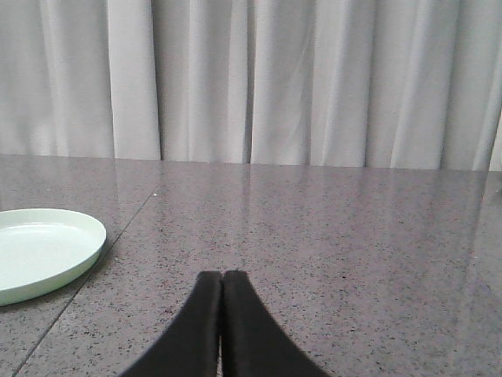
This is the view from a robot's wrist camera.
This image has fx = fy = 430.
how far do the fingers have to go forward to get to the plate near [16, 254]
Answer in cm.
About 28.7 centimetres.
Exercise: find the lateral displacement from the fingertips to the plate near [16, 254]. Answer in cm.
Left by 20.4 centimetres.
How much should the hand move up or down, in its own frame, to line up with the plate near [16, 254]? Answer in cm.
Down by 14.1 centimetres.
